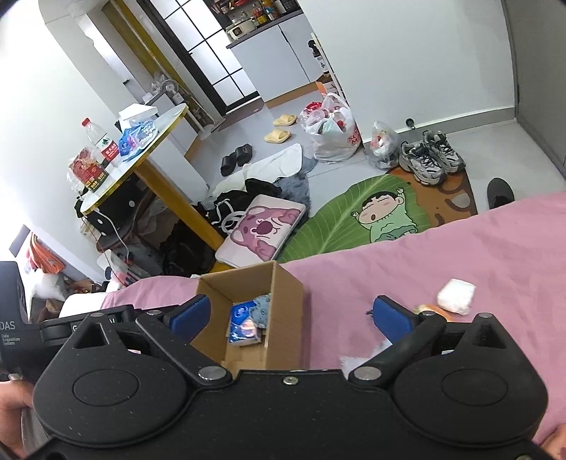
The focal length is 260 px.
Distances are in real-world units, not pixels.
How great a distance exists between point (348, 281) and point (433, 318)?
31.6 cm

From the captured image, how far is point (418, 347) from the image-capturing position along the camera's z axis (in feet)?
0.219

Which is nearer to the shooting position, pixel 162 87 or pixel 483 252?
pixel 483 252

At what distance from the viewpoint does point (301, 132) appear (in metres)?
1.696

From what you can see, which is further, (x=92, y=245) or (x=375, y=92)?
(x=92, y=245)

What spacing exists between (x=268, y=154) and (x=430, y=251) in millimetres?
1536

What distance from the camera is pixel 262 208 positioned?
1.218m

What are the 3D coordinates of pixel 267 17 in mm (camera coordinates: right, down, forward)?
(-210, -1999, 1819)

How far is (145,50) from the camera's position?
2103 millimetres

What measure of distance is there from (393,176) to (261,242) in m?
0.646

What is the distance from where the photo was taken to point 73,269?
1.570 meters

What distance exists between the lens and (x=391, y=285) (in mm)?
355

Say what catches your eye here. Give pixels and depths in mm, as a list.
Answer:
- pink sheet [407, 269]: 356 mm
- white pack [455, 296]: 274 mm

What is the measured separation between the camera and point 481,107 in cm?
94.6

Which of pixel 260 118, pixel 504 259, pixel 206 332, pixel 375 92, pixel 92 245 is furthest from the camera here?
pixel 260 118

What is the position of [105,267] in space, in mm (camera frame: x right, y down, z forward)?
(-1014, 182, 1182)

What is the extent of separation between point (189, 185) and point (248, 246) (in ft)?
2.835

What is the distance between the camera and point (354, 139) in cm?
123.3
